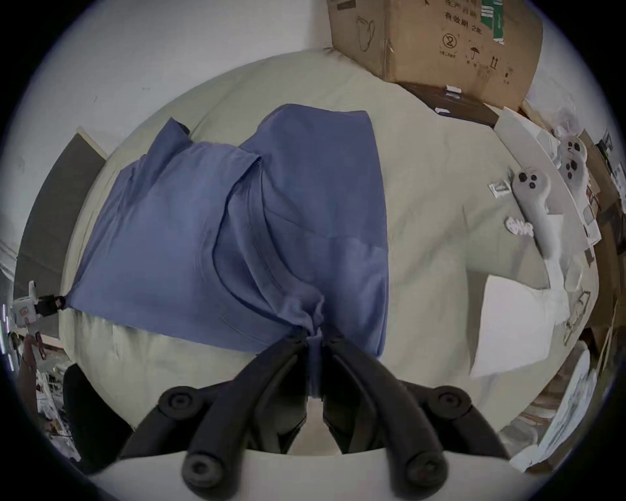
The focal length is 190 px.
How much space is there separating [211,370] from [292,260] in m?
0.121

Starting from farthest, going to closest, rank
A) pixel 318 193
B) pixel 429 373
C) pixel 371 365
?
pixel 318 193, pixel 429 373, pixel 371 365

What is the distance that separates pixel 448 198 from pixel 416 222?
0.178 feet

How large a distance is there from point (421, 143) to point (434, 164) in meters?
0.039

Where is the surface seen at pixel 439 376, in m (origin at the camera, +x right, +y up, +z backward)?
(0.096, -0.096, -0.098)

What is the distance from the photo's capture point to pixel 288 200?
0.159 m

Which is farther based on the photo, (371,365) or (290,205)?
(290,205)

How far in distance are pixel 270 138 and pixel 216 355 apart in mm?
221

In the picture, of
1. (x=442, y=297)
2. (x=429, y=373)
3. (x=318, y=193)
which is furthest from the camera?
(x=318, y=193)

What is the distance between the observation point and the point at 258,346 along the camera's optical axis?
12.4cm

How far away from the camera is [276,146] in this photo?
17.4cm

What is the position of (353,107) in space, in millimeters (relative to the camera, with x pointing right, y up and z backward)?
(61, 216, -221)

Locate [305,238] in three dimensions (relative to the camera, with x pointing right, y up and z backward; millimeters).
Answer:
(-6, 10, -148)

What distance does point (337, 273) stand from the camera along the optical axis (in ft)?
0.441

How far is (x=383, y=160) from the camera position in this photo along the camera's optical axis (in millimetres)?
175

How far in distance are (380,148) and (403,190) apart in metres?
0.064

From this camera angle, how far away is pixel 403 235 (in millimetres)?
144

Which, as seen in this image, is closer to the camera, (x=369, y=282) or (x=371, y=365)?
(x=371, y=365)

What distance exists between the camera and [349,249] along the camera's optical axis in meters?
0.139

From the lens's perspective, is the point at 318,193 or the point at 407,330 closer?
the point at 407,330

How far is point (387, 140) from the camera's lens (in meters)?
0.186

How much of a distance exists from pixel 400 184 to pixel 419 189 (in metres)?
0.020

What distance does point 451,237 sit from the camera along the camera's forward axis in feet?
0.448
